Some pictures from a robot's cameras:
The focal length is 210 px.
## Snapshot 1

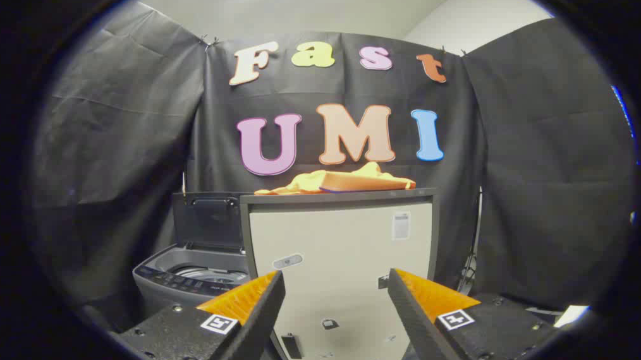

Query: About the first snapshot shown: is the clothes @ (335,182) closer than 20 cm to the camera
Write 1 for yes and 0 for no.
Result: 0
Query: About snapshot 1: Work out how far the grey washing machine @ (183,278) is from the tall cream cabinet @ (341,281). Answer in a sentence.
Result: It comes to 51.3 cm.
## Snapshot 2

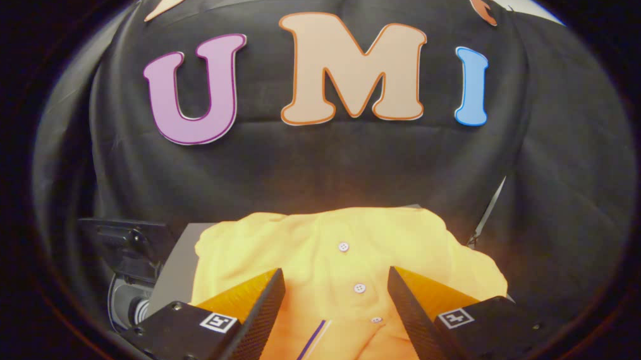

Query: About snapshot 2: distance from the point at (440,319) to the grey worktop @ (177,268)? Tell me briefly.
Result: Approximately 27.7 cm.
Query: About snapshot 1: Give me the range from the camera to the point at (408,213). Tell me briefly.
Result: 36.4 cm.
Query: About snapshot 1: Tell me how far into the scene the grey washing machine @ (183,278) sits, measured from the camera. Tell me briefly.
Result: About 47.3 cm.
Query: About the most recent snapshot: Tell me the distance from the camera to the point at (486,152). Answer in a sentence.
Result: The depth is 51.7 cm.
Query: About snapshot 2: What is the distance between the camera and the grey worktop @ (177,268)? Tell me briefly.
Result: 19.2 cm from the camera.
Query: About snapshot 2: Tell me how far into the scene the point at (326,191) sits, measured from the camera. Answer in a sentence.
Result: The depth is 54.2 cm.
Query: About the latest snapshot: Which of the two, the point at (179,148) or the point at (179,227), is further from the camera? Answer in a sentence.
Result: The point at (179,227) lies farther out.
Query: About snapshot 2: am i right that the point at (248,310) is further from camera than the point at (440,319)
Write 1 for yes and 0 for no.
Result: 1
